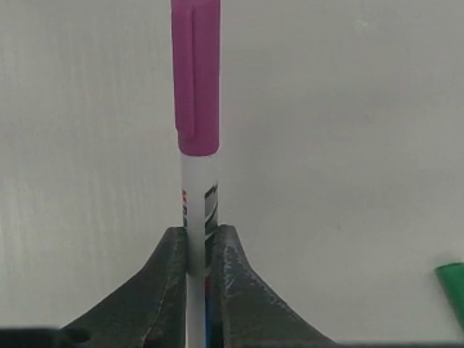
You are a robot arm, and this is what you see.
- Suppose the purple cap @ x=196, y=5 and the green cap @ x=454, y=276 swapped positions. From the camera's view, which side of the green cap @ x=454, y=276 would the purple cap @ x=196, y=5 sit on, left or right? Return JSON.
- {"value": "right"}
- Which would a lidar pulse from the camera bounce back from later: the purple cap @ x=196, y=5 or the green cap @ x=454, y=276? Return JSON.
- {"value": "the green cap"}
- If the image were flipped only top to bottom, which side of the green cap @ x=454, y=276 would the purple cap @ x=196, y=5 be on, left or right? Return JSON.
- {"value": "left"}
- For the green cap @ x=454, y=276 and the purple cap @ x=196, y=5 to be equally far from the camera by moving only the purple cap @ x=196, y=5, should the purple cap @ x=196, y=5 go away from the camera or toward the camera? Return JSON.
- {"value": "away from the camera"}
